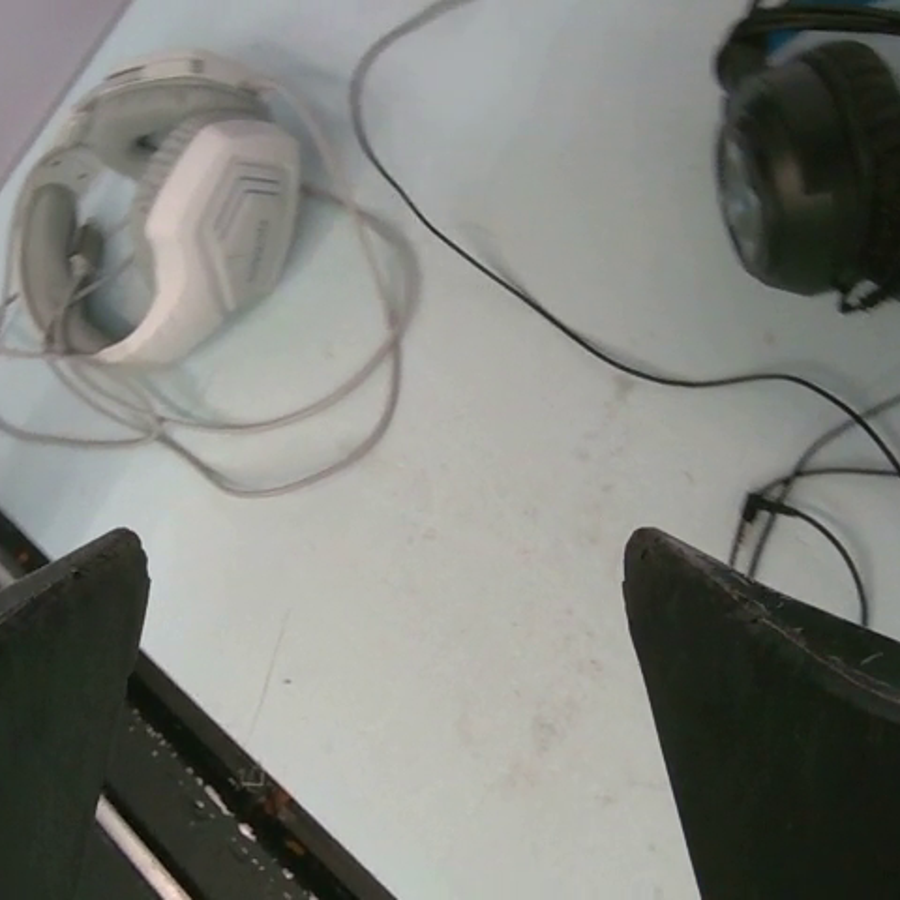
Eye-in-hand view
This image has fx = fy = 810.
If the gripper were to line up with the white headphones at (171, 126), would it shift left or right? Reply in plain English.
Left, I think.
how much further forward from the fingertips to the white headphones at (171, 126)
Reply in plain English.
About 0.360 m along the axis.
